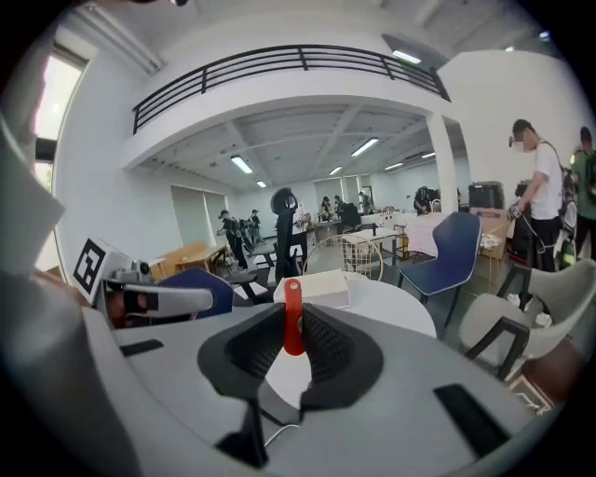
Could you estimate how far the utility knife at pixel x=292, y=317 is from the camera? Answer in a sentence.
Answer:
It's 0.11 m away.
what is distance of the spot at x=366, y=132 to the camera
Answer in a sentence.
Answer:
It's roughly 2.55 m from the lens.
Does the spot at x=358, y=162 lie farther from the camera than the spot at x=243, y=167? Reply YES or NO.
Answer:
YES
